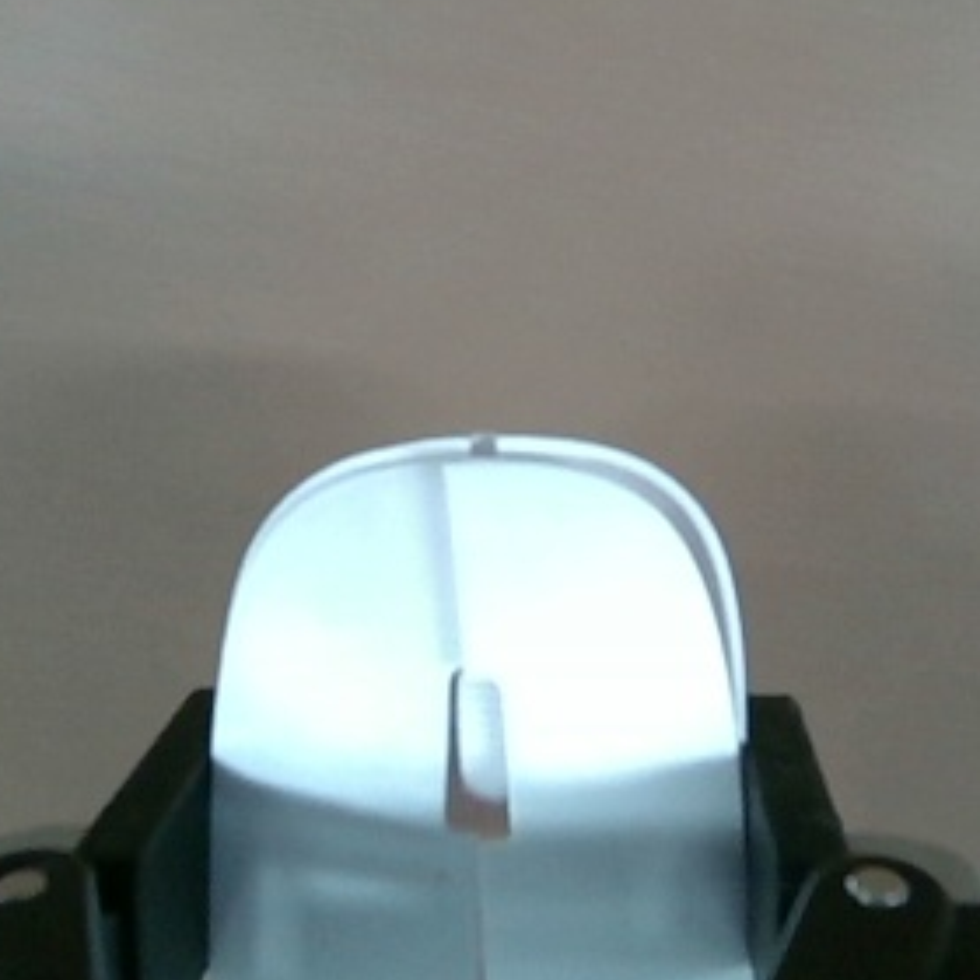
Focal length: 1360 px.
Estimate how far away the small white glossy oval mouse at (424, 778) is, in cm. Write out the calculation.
Real size ≈ 5.2 cm
Endpoints: (219, 780), (741, 775)
Size in pixels = √((741 − 219)² + (780 − 775)²) = 522 px
Depth = focal length × real size / size in pixels = 1360 × 5.2 / 522 = 13.5 cm
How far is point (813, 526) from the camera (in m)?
0.255
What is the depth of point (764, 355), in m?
0.253
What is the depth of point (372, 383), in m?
0.255
